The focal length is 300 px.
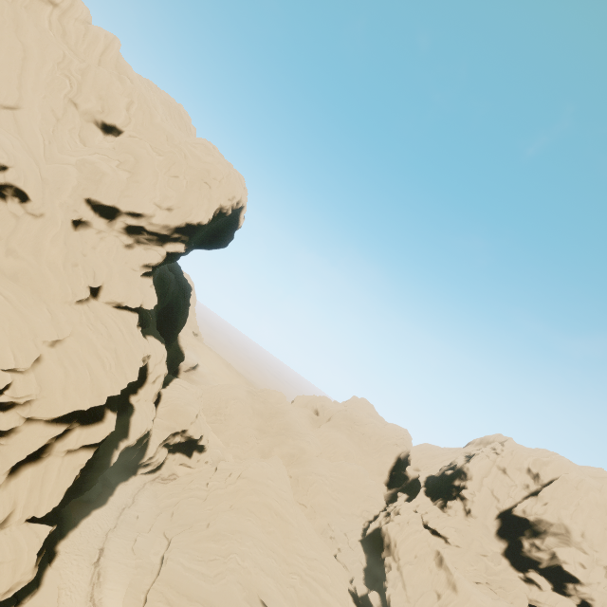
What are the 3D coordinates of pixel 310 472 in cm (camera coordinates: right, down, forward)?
(157, 3727, 6681)

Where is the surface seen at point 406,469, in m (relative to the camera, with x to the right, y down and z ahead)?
(25.01, 40.45, 73.75)

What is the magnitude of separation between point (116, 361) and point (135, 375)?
2.07m

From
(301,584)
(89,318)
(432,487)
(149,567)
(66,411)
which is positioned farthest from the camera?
(432,487)

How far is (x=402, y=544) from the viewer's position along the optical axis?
4944 cm

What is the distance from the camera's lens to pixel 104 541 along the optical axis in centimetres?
3312

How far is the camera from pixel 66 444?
2442 centimetres

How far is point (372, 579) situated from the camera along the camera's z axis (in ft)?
173

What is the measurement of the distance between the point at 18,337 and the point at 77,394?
5.73 m

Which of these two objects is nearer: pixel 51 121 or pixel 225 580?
pixel 51 121

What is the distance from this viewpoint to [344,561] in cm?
5538

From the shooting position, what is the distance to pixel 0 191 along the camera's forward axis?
24.5 metres

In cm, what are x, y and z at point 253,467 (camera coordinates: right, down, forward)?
(-729, 2395, 4444)

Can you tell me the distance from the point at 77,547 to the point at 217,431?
43418 mm

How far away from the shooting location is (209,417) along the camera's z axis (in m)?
76.4

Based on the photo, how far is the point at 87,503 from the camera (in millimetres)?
35531

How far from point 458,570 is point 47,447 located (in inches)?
2281

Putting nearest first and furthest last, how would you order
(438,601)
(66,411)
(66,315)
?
(66,411) < (66,315) < (438,601)

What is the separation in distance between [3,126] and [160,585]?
144 ft

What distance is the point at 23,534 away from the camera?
22.4m

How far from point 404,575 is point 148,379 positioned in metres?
48.4

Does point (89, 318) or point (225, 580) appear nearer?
point (89, 318)
